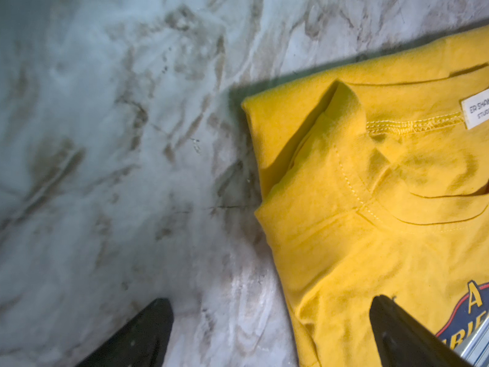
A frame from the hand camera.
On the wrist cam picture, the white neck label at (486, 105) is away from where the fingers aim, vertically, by 7.2 cm up.
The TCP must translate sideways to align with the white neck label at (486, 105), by 15.0 cm right.
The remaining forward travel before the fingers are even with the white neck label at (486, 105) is 9.0 cm.
